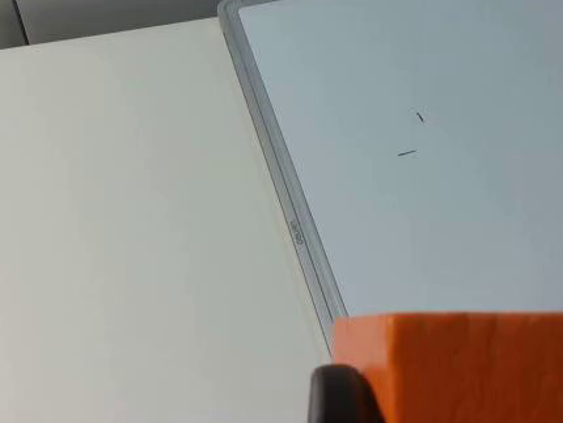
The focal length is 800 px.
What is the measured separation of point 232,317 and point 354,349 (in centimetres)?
38.2

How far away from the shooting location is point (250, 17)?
0.72 m

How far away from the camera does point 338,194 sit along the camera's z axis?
22.31 inches

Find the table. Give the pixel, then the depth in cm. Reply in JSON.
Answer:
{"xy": [47, 257], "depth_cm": 54.0}

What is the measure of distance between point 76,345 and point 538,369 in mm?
422

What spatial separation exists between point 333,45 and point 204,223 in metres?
0.22

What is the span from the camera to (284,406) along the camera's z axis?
46.2 centimetres

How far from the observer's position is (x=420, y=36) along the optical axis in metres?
0.69

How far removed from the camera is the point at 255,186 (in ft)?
1.91

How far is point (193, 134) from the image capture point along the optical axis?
2.040 ft

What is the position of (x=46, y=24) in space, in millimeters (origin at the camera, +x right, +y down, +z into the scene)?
(-224, -179, 755)

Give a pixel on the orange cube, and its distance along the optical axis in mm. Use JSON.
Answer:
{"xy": [507, 402], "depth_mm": 106}

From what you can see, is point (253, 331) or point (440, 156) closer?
point (253, 331)

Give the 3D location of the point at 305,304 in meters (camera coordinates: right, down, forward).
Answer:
(0.015, 0.059, 0.510)

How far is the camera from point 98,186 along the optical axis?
0.58 m

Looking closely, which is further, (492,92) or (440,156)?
(492,92)

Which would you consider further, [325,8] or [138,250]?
[325,8]

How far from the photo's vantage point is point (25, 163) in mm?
603

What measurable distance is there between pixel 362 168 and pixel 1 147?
27.8cm
